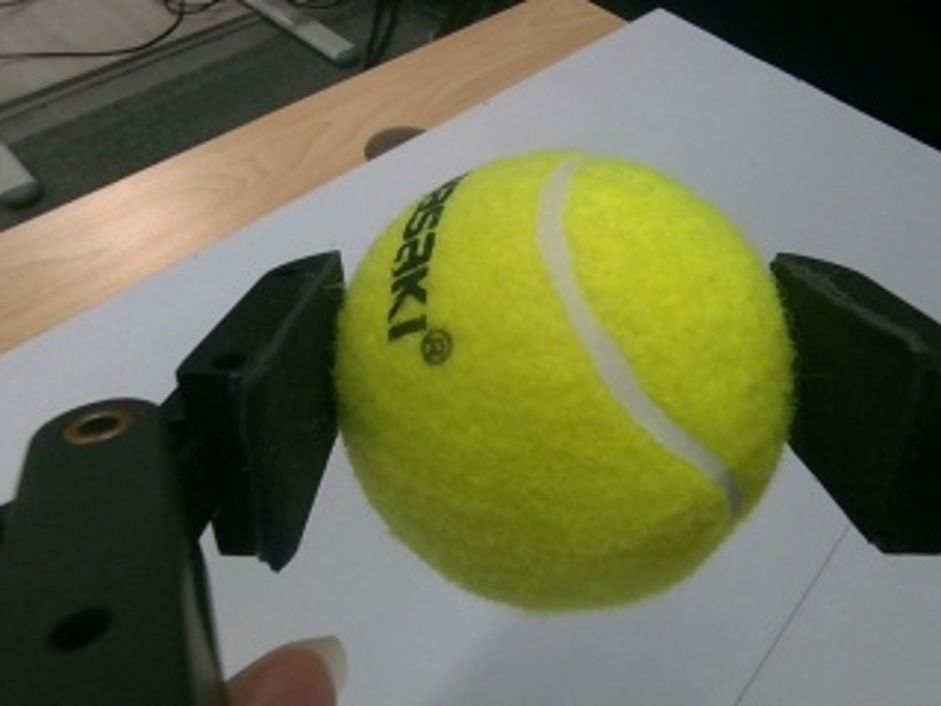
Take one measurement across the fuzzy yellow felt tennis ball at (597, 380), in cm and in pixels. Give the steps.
Physical size ≈ 5.6 cm
Endpoints: (339, 380), (792, 380)
Size in the image = 792 − 339 = 453 px
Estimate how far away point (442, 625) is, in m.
0.220
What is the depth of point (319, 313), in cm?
9.0
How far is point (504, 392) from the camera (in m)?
0.064
